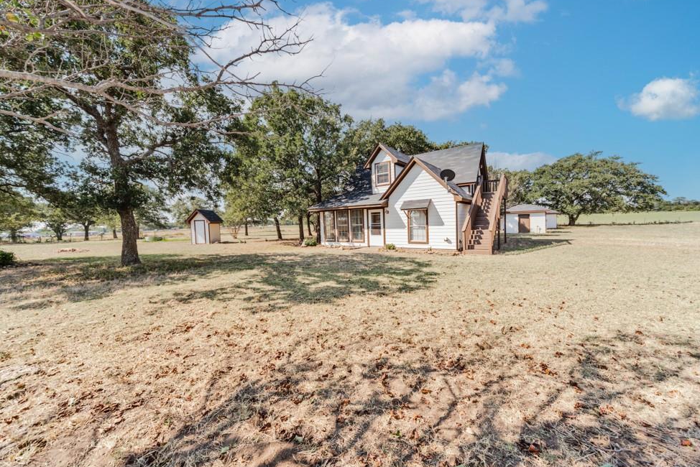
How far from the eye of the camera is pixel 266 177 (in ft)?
73.8

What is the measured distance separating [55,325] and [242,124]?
27.3 feet

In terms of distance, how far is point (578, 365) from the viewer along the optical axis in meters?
3.77

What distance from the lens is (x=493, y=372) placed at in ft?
12.0

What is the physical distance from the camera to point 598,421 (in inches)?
108

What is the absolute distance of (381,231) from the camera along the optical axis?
58.3 feet

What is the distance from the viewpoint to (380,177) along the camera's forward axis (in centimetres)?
1895

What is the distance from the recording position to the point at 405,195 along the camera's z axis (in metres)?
16.3

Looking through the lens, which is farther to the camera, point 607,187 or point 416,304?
point 607,187

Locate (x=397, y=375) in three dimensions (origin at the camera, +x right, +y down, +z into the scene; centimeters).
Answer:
(62, 182, 365)

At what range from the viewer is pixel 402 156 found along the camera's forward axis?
18.9 meters

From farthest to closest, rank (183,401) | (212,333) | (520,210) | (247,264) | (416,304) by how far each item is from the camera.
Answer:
(520,210), (247,264), (416,304), (212,333), (183,401)

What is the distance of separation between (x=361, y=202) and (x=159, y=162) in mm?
10663

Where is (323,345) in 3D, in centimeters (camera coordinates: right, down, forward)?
(-42, 177, 453)

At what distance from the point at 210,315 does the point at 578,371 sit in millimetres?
6437

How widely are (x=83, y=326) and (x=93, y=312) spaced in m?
1.01

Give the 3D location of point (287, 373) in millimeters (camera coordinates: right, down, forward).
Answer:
(-819, 1841, 3753)

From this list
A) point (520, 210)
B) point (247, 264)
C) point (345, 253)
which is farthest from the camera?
point (520, 210)

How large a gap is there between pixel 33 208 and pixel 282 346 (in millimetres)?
19111

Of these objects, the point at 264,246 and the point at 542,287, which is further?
the point at 264,246

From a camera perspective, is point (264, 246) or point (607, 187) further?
point (607, 187)

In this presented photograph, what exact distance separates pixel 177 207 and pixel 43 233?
21850 millimetres

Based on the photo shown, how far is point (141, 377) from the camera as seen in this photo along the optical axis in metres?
3.73
